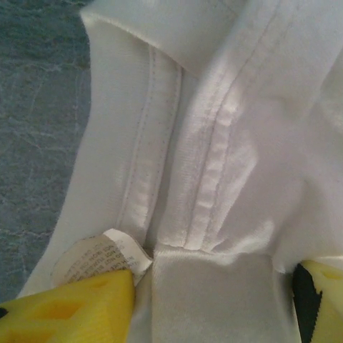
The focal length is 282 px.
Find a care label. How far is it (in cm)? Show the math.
Position in the image: (91, 257)
Opposite edges: (59, 258), (148, 256)
Apparent span = sqrt((148 - 59)^2 + (258 - 256)^2) = 89 px
Real span: about 2.8 cm
Distance from the camera = focal length * real span / apparent span = 282 * 2.8 / 89 = 8.9 cm
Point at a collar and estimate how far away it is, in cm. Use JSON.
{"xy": [204, 171], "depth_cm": 8.6}
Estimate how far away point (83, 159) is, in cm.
9.2
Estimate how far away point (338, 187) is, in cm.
9.4
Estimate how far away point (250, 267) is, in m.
0.094
